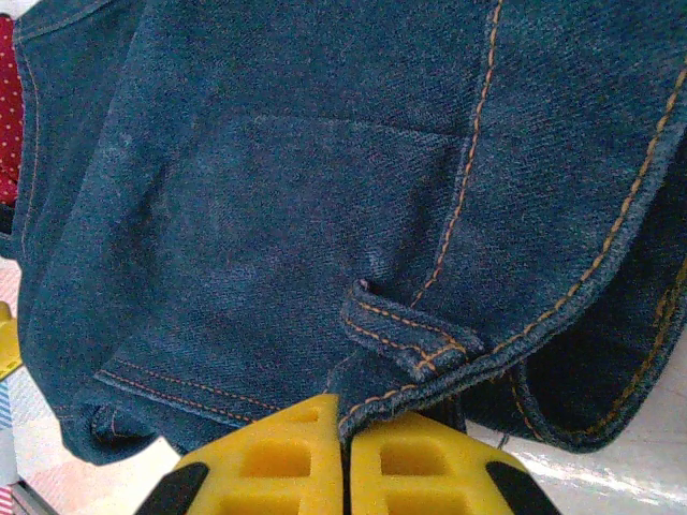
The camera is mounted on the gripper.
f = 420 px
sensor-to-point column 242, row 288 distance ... 15.2 cm
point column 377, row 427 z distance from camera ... 7.4 cm
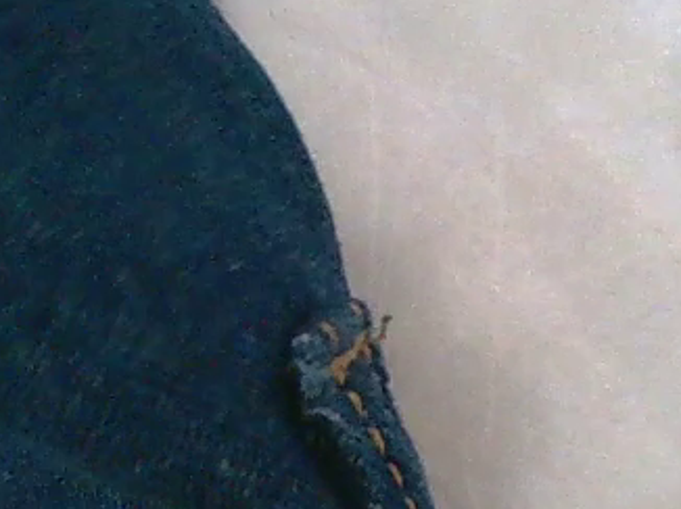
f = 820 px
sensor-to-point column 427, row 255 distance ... 14.2 cm
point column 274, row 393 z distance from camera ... 7.5 cm
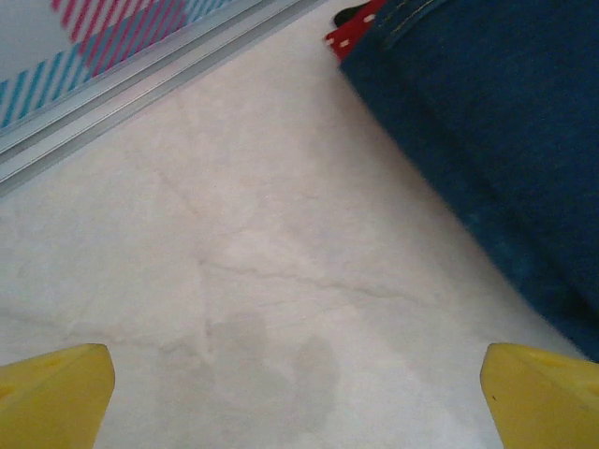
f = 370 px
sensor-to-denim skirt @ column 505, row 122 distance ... 16.1 cm
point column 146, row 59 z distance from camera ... 25.9 cm
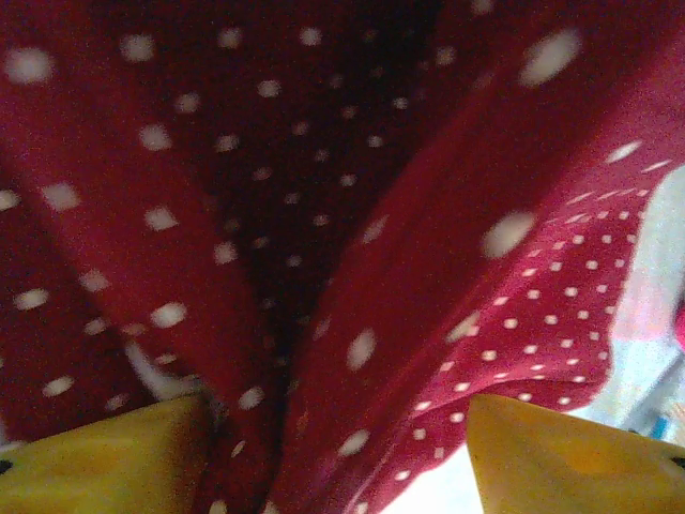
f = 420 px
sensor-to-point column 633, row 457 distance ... 6.4 cm
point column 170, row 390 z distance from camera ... 8.8 cm
